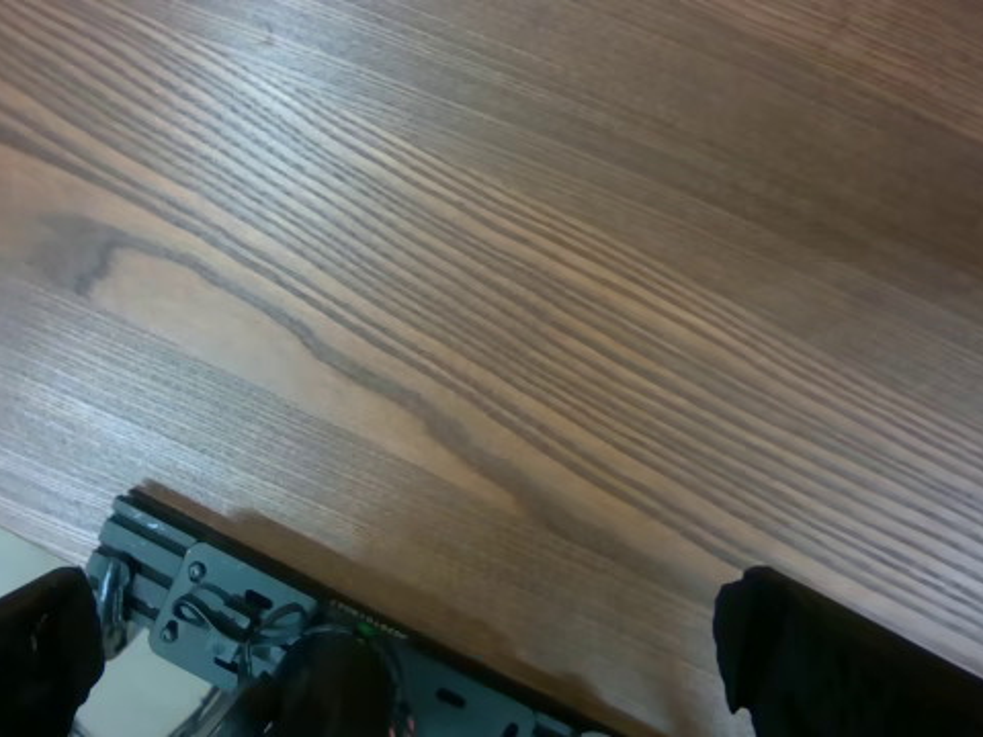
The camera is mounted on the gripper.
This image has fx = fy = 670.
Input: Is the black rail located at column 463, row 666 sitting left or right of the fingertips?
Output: Right.
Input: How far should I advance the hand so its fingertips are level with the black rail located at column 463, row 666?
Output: 16.4 cm.
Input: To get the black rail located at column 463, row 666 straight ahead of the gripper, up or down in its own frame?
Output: Down.
